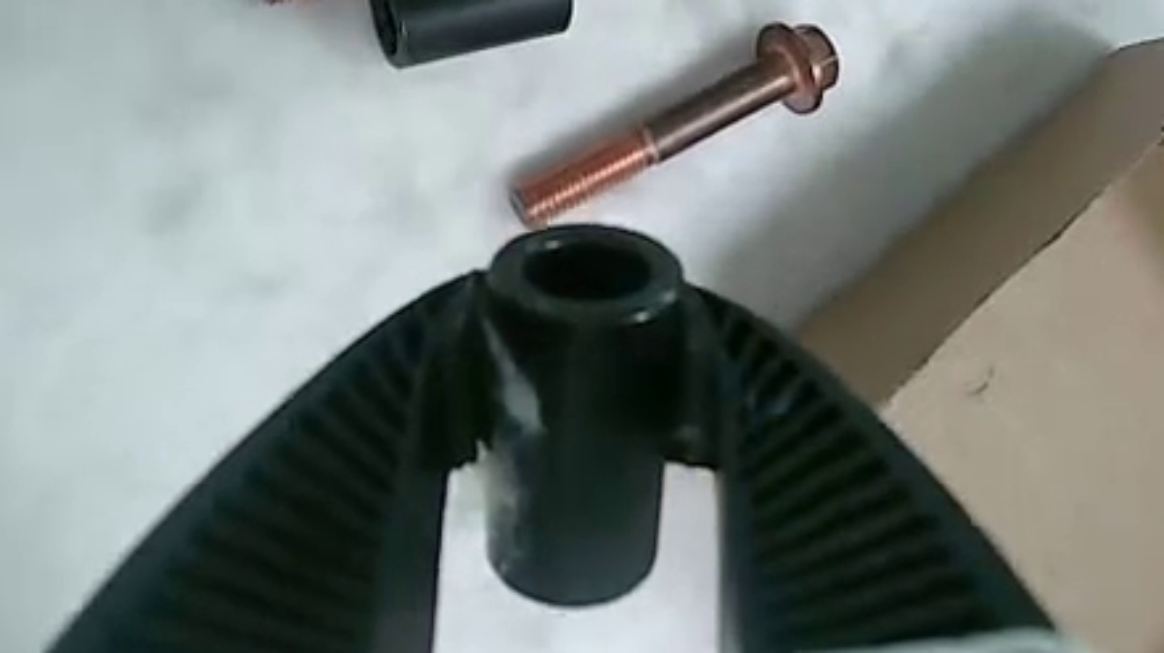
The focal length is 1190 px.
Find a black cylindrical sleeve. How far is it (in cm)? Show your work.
Pixel: (580, 440)
Edges: (584, 228), (584, 604)
Apparent size = 604 - 228 = 376 px
Actual size ≈ 4.1 cm
Distance from the camera = focal length * actual size / apparent size = 1190 * 4.1 / 376 = 13.0 cm
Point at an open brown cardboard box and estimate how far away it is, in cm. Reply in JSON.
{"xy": [1109, 350], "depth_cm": 29.5}
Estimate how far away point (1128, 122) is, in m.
0.269
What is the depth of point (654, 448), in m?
0.125
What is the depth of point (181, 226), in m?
0.210
